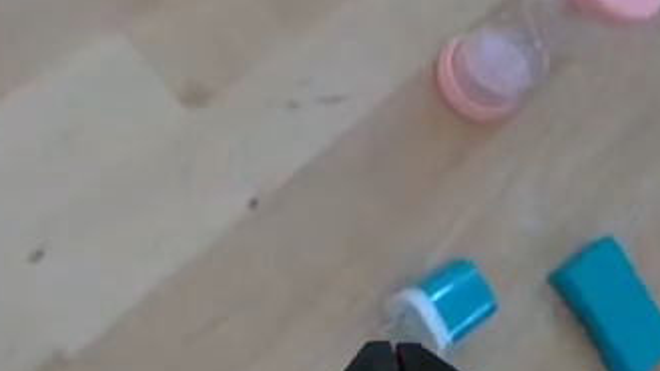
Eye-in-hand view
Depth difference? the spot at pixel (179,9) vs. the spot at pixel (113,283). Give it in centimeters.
4.4 centimeters
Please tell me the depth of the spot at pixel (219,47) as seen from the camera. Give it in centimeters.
28.8 centimeters
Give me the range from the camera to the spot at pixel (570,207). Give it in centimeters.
32.7 centimeters
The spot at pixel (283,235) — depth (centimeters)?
27.2 centimeters
